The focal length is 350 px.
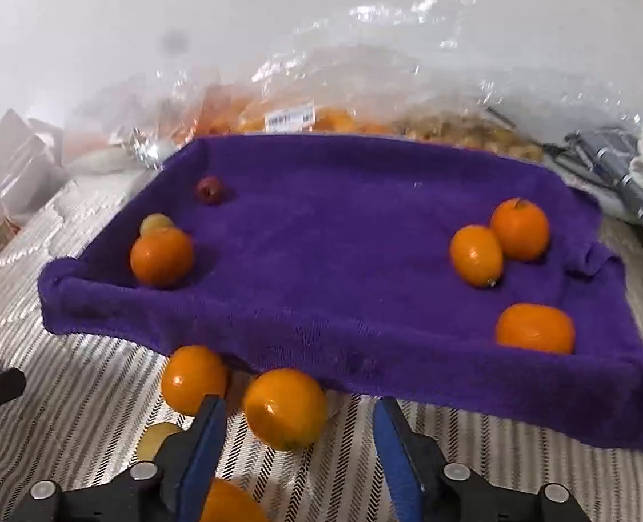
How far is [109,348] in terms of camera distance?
178 millimetres

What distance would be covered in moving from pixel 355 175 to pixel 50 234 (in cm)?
31.5

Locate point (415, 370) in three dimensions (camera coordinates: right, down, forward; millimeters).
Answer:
(39, 44, 136)

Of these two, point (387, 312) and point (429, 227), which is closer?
point (387, 312)

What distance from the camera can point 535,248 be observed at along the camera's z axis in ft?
0.63

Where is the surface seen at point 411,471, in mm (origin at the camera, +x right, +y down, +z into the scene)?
(23, 50, 72)

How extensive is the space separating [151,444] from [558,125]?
43.1cm

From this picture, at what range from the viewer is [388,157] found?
285 mm

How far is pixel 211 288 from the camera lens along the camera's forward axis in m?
0.20

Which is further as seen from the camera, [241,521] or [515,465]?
[515,465]

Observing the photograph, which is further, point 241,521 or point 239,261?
point 239,261

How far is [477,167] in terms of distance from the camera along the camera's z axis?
0.27 metres

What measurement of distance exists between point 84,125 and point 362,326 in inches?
16.76

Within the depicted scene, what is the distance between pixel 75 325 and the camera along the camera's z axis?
18.3 cm

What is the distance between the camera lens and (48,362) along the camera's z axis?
0.17 metres

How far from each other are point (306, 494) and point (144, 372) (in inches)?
4.25

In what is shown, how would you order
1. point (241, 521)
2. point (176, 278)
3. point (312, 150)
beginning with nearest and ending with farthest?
point (241, 521) → point (176, 278) → point (312, 150)

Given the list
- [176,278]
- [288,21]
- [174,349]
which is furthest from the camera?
[288,21]

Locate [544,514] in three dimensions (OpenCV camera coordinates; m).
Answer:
(0.051, 0.052, 0.051)

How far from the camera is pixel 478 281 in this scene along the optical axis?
0.18 m

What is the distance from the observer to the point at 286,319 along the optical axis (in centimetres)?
14.0

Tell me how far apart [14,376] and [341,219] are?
0.794 ft

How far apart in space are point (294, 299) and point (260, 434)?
8.3 cm
